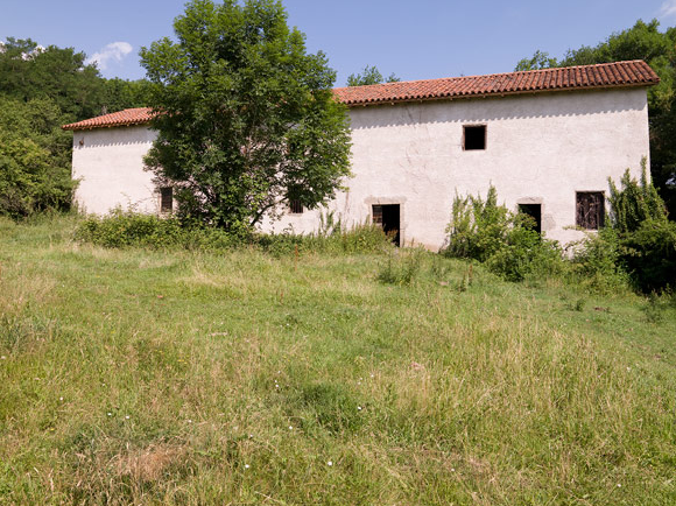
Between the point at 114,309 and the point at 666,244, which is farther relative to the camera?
the point at 666,244

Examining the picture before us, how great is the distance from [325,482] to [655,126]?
22.0 metres

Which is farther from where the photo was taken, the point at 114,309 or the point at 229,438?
the point at 114,309

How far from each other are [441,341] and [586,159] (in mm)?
11870

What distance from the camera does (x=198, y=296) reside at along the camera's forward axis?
748cm

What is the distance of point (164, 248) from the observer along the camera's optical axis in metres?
12.3

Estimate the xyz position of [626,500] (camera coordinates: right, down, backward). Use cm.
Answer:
(170, 145, -269)

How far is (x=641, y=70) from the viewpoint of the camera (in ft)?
46.7

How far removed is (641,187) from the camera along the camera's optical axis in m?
13.5

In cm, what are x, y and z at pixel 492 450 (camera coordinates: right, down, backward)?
(108, 137, -319)

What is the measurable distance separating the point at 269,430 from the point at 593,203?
46.8ft

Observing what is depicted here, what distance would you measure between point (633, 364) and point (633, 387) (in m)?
1.22

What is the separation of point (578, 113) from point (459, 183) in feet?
13.9

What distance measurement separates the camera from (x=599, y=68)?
15380mm

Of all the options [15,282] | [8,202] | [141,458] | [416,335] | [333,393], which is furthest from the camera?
[8,202]

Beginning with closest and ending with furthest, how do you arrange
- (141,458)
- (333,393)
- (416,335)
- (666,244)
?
(141,458)
(333,393)
(416,335)
(666,244)

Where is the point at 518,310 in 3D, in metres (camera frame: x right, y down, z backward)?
(3.03, 0.97, -7.64)

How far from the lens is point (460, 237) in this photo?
1492 cm

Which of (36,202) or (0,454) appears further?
(36,202)

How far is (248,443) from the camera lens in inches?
116

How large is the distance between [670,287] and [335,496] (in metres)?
12.2

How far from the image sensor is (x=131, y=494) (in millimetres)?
2553

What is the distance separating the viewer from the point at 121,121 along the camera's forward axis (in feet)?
65.6
